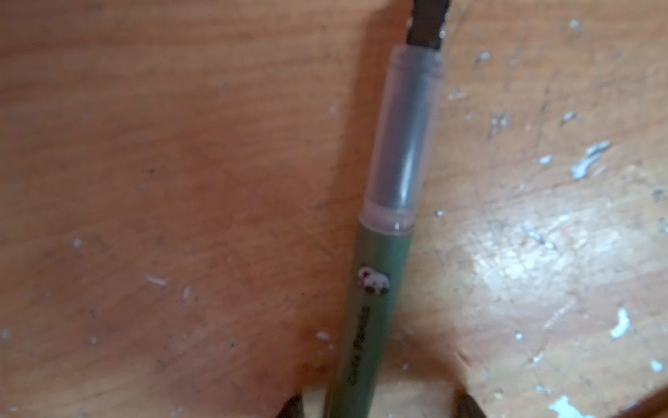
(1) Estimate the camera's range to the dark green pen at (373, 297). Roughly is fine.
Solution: Somewhere near 3in.
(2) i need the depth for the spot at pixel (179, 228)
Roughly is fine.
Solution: It's about 3in away.
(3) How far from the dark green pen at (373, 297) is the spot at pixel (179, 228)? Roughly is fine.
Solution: Around 2in, point to point.
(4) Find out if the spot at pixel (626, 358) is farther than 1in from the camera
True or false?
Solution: true
